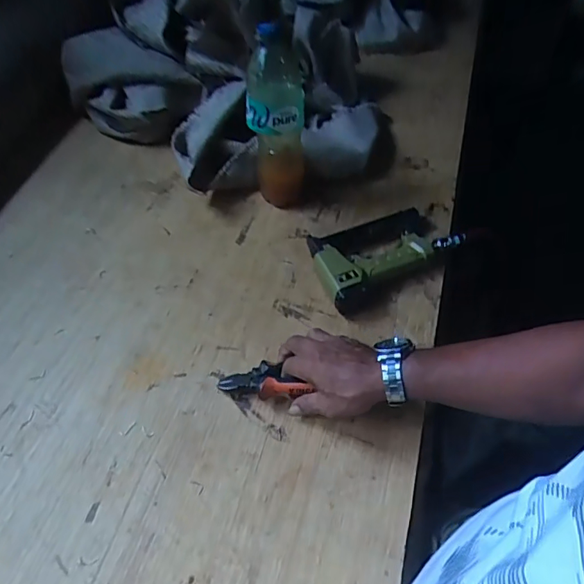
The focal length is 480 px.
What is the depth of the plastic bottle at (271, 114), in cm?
72.0
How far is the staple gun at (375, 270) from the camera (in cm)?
72.0
